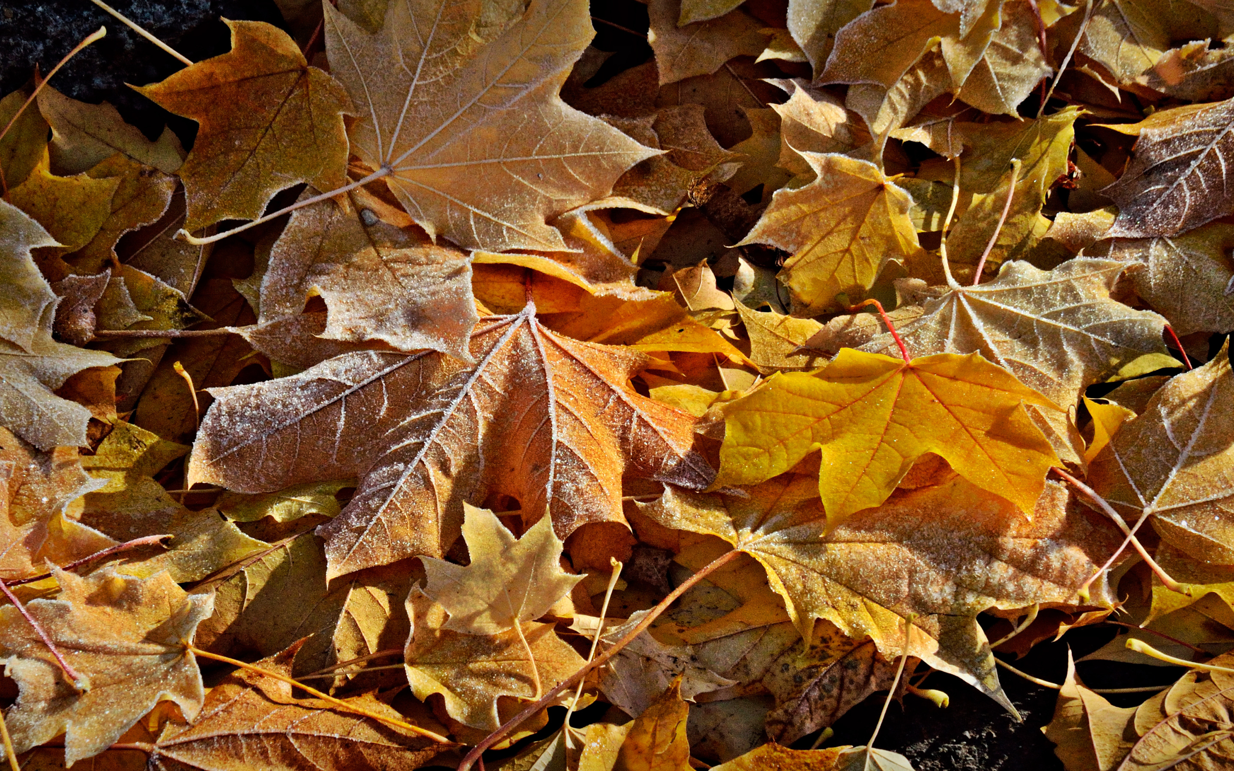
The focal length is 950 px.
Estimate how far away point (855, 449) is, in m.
0.249
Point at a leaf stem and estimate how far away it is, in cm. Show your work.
Position in the image: (594, 663)
Edge pixels: (458, 769), (735, 549)
Span in pixels = sqrt((735 - 458)^2 + (769 - 549)^2) = 354 px
Real span ≈ 9.1 cm
Distance = focal length * real span / span in pixels = 950 * 9.1 / 354 = 24.4 cm
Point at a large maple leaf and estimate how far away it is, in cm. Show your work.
Position in the image: (452, 438)
Edge pixels: (193, 453), (693, 423)
Span in pixels = sqrt((693 - 193)^2 + (453 - 423)^2) = 501 px
Real span ≈ 13.9 cm
Distance = focal length * real span / span in pixels = 950 * 13.9 / 501 = 26.4 cm
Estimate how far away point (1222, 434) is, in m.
0.258
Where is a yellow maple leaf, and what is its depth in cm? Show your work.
Position in the image: (889, 427)
Edge pixels: (726, 429), (1056, 407)
Span in pixels = sqrt((1056 - 726)^2 + (429 - 407)^2) = 331 px
Real span ≈ 8.6 cm
Distance = focal length * real span / span in pixels = 950 * 8.6 / 331 = 24.7 cm
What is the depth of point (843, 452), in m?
0.249
